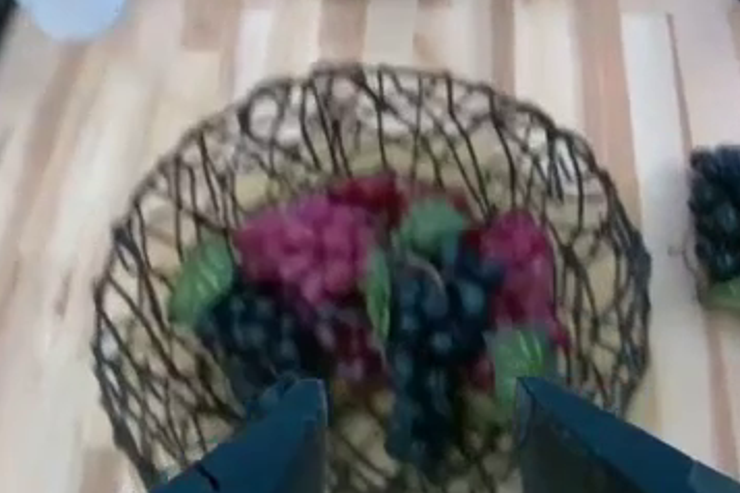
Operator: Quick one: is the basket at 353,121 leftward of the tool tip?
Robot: yes
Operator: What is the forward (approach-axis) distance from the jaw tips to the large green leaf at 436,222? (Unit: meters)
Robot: About 0.291 meters, forward only.
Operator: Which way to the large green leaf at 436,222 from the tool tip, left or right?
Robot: I'd say right.
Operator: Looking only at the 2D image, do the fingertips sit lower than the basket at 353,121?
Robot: Yes.
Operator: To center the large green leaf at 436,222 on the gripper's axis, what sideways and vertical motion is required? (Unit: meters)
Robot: The gripper should go 0.036 meters right and 0.041 meters down.
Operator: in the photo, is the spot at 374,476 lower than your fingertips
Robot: Yes.
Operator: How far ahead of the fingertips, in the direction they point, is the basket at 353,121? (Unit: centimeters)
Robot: Around 38.4 centimeters forward.
